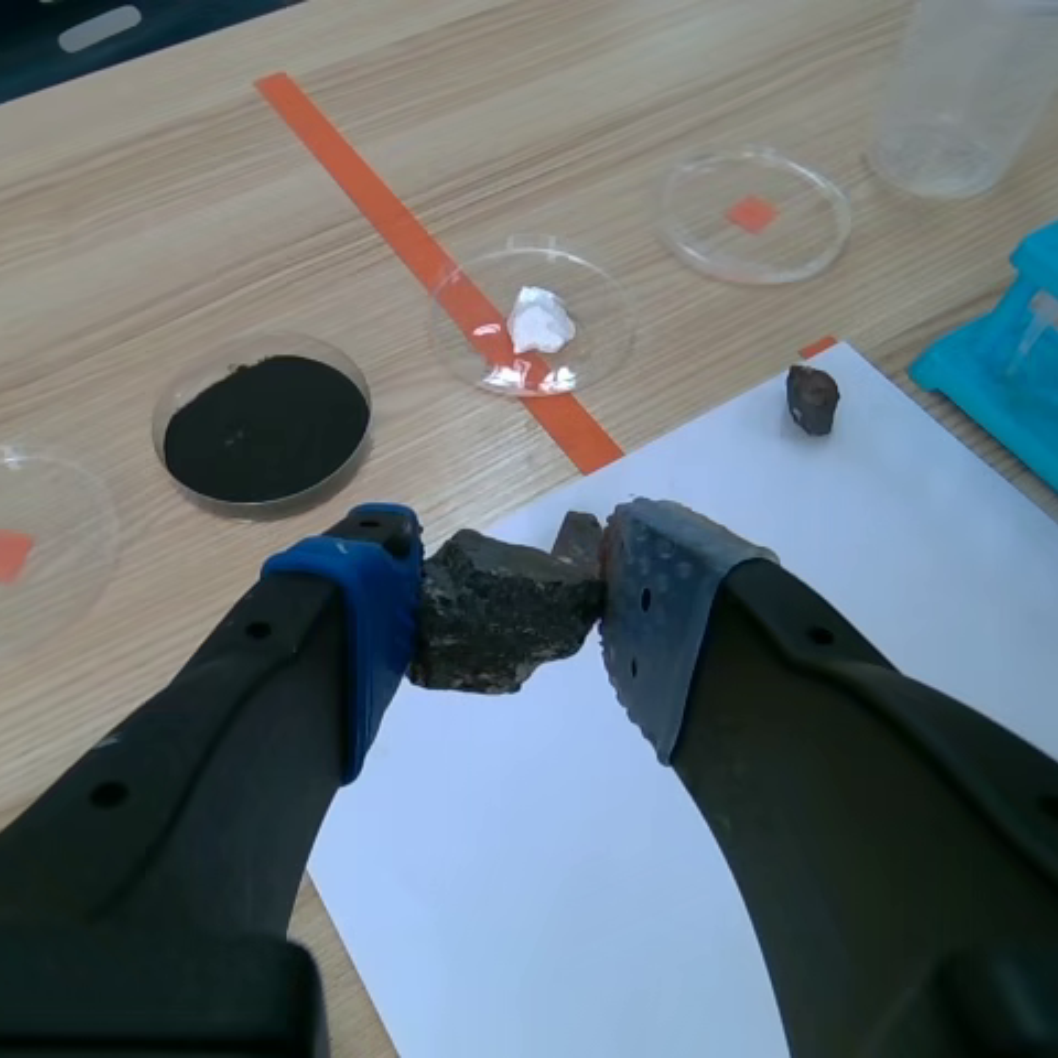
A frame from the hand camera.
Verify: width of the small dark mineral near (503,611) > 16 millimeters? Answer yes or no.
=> Yes.
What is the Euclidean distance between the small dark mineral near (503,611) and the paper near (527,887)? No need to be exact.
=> 153 millimeters.
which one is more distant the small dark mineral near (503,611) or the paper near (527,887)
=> The paper.
